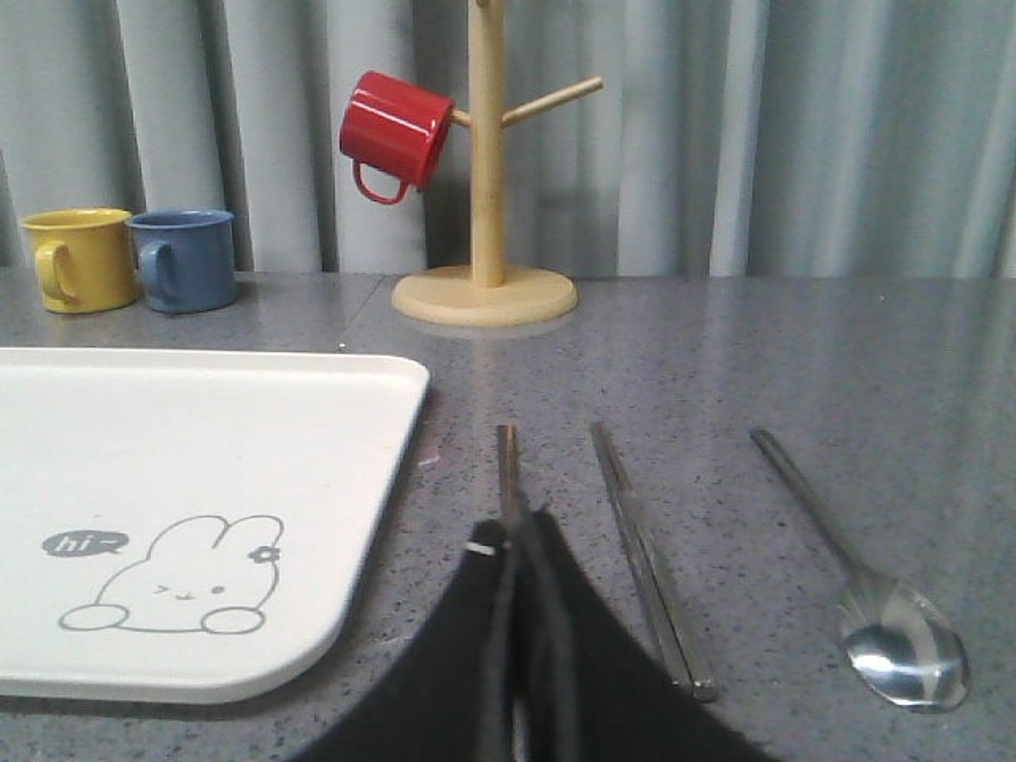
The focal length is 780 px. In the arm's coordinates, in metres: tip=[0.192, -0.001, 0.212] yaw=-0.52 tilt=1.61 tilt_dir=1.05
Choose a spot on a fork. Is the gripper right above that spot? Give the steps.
Fork: at (505, 464)
Going straight down, the gripper lands: below the image
Error right in the image: about -0.006 m
Error up in the image: about 0.232 m
Image right, in the arm's axes = (cos(yaw), sin(yaw)) = (cos(-0.52), sin(-0.52)) = (0.868, -0.497)
Image up, in the arm's axes = (-sin(yaw), cos(yaw)) = (0.497, 0.868)
Move = error right * image right + error up * image up = -0.006 * (0.868, -0.497) + 0.232 * (0.497, 0.868) = (0.110, 0.204) m
Target = tip + move = (0.192, -0.001) + (0.110, 0.204) = (0.302, 0.203) m
Distance to move = sqrt(0.110^2 + 0.204^2) = 0.232 m
Lined up (within 0.02 m)? 0.232 >= 0.02, so no
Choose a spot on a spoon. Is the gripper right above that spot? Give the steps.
Spoon: at (865, 589)
Going straight down, the gripper lands: below the image
Error right in the image: about 0.122 m
Error up in the image: about 0.139 m
Image right, in the arm's axes = (cos(yaw), sin(yaw)) = (cos(-0.52), sin(-0.52)) = (0.868, -0.497)
Image up, in the arm's axes = (-sin(yaw), cos(yaw)) = (0.497, 0.868)
Move = error right * image right + error up * image up = 0.122 * (0.868, -0.497) + 0.139 * (0.497, 0.868) = (0.175, 0.060) m
Target = tip + move = (0.192, -0.001) + (0.175, 0.060) = (0.367, 0.059) m
Distance to move = sqrt(0.175^2 + 0.060^2) = 0.185 m
Lined up (within 0.02 m)? 0.185 >= 0.02, so no
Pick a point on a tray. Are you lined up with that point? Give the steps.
Tray: at (192, 461)
Going straight down, the gripper lands: below the image
Error right in the image: about -0.153 m
Error up in the image: about 0.233 m
Image right, in the arm's axes = (cos(yaw), sin(yaw)) = (cos(-0.52), sin(-0.52)) = (0.868, -0.497)
Image up, in the arm's axes = (-sin(yaw), cos(yaw)) = (0.497, 0.868)
Move = error right * image right + error up * image up = -0.153 * (0.868, -0.497) + 0.233 * (0.497, 0.868) = (-0.017, 0.278) m
Target = tip + move = (0.192, -0.001) + (-0.017, 0.278) = (0.175, 0.277) m
Distance to move = sqrt((-0.017)^2 + 0.278^2) = 0.279 m
Lined up (within 0.02 m)? 0.279 >= 0.02, so no
